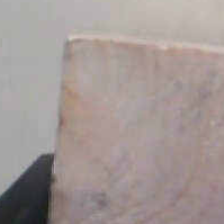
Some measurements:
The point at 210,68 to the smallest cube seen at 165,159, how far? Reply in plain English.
About 1.7 centimeters apart.
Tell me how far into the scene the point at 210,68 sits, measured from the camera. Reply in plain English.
The camera is 9.2 centimeters from the point at 210,68.
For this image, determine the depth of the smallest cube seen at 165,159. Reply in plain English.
Looks like 9.3 centimeters.
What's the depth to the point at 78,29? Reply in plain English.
Around 15.1 centimeters.
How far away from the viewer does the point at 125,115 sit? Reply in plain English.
Somewhere near 9.4 centimeters.
